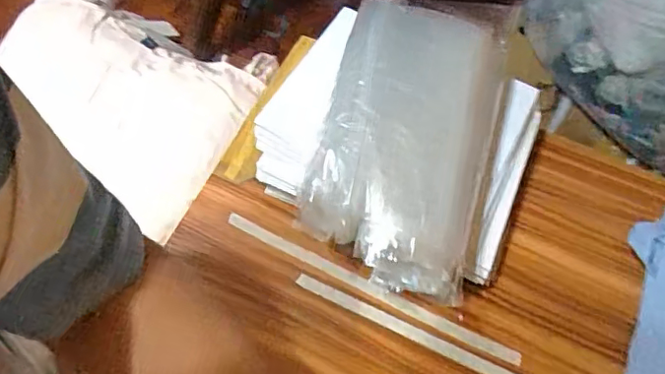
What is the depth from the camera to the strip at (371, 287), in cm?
57.1
